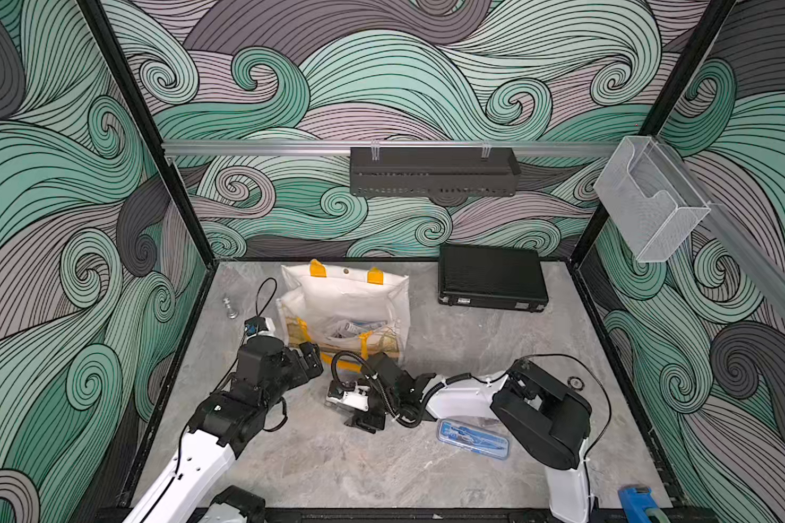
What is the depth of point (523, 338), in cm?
104.9
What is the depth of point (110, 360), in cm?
82.2
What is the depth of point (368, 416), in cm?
81.5
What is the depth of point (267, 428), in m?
0.623
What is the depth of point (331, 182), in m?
1.078
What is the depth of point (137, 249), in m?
0.911
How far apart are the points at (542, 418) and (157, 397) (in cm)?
92.5
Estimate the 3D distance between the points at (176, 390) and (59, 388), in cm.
27.7
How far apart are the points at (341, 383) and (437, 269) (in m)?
0.572
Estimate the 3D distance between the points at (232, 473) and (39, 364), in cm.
41.3
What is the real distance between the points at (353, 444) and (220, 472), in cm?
40.1
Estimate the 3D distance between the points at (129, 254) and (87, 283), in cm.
14.8
